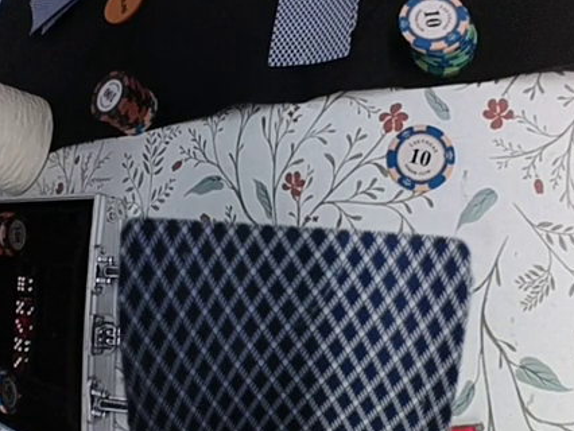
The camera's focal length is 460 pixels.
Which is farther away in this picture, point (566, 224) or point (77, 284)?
I'd go with point (77, 284).
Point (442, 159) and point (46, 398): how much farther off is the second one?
Roughly 7.8 centimetres farther from the camera.
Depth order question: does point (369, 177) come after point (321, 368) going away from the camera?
Yes
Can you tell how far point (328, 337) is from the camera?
Somewhere near 6.1 centimetres.
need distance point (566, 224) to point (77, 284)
They're about 31.4 centimetres apart.
